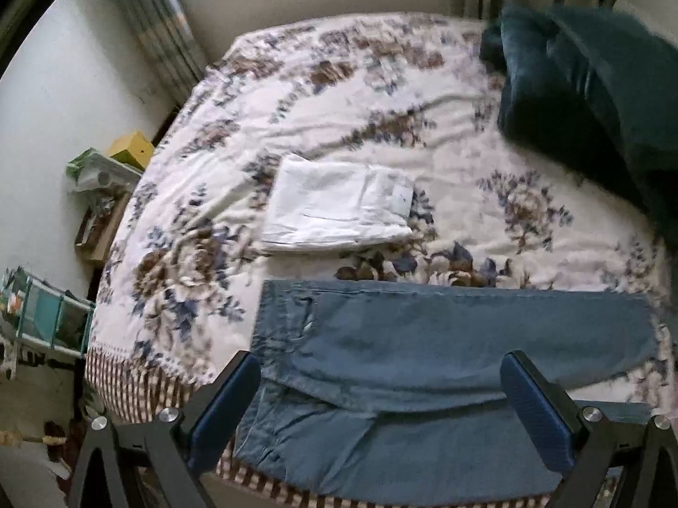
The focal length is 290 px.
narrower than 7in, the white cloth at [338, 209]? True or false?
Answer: False.
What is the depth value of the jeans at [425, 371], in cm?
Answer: Maybe 45.5cm.
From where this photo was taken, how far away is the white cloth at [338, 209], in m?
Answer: Close to 0.549m.
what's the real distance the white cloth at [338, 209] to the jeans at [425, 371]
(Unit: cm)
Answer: I get 34.1cm.
